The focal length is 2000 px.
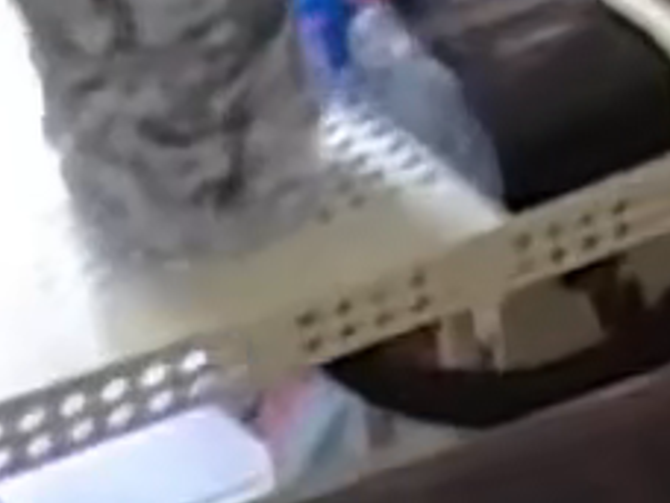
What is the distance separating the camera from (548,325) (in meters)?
1.038

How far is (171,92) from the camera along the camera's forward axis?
60.4 centimetres

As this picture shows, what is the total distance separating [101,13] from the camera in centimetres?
58.8

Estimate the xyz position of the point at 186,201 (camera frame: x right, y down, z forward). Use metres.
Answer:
(-0.044, -0.015, 0.618)

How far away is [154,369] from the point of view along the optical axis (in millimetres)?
610

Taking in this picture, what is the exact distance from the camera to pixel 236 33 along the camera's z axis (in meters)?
0.605

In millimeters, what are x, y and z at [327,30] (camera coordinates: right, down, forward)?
(-2, -76, 695)

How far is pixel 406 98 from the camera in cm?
67.1

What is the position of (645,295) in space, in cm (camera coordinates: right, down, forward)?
(14.3, 2.0, 91.7)

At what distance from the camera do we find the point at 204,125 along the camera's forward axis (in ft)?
2.002

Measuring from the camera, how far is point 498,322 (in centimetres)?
102.9

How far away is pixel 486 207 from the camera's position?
637 millimetres
